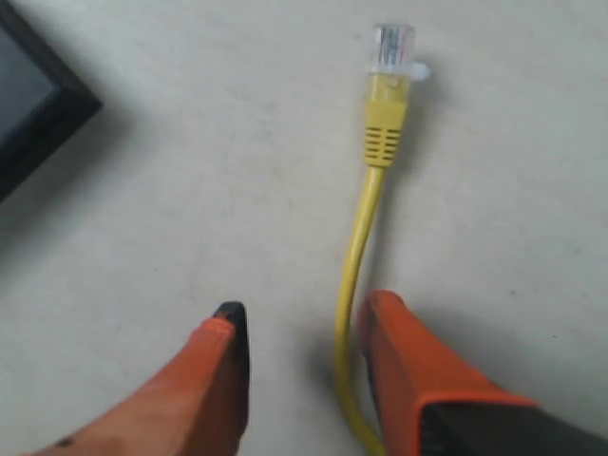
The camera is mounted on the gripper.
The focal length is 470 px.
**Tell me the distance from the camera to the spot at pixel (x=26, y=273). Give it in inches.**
5.9 in

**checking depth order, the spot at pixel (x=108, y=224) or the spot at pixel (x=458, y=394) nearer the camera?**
The spot at pixel (x=458, y=394)

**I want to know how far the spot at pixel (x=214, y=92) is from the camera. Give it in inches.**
5.9 in

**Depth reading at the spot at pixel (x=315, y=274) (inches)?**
5.9 in

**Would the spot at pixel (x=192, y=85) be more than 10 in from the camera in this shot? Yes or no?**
No

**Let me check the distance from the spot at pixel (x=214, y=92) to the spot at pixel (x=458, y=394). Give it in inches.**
4.5 in

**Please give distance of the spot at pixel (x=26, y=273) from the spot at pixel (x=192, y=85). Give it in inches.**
3.1 in

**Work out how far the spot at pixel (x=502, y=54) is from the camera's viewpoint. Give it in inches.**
5.8 in

